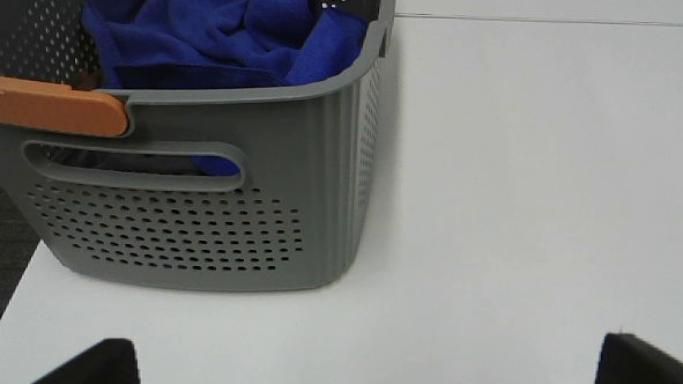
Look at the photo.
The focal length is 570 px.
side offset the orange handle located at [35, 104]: Left: 157 millimetres.
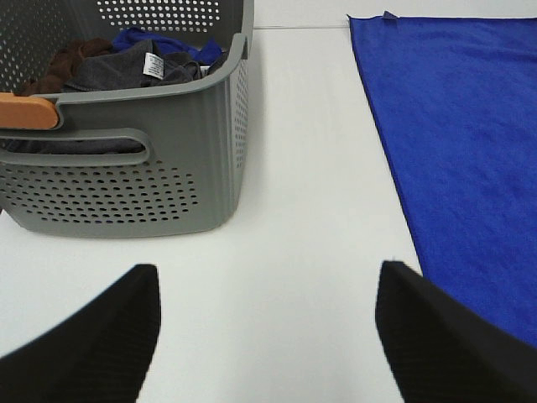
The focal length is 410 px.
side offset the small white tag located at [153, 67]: Left: 130 millimetres.
